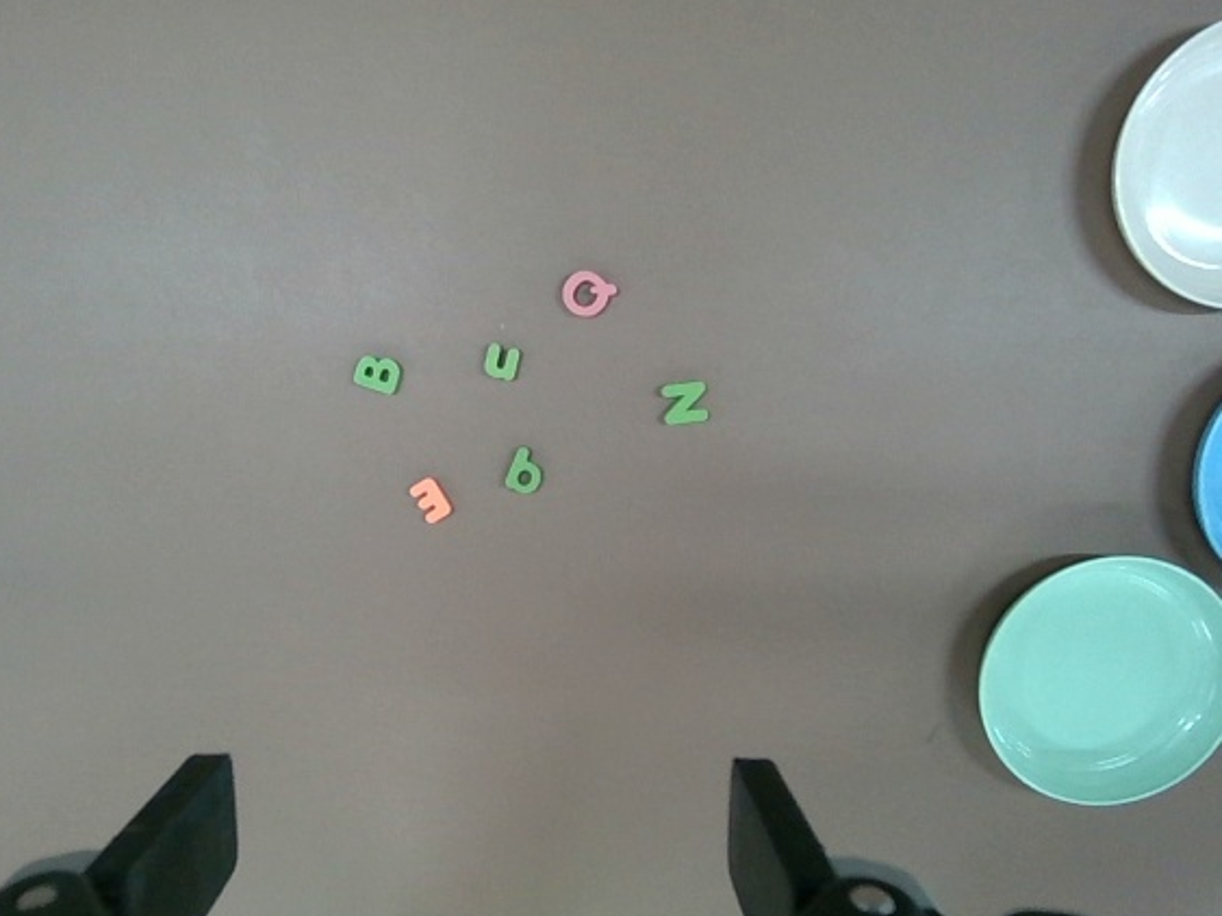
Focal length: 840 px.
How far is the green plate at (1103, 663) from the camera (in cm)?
65.9
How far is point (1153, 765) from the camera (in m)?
0.652
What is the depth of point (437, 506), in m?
0.640
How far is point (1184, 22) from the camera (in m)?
0.585
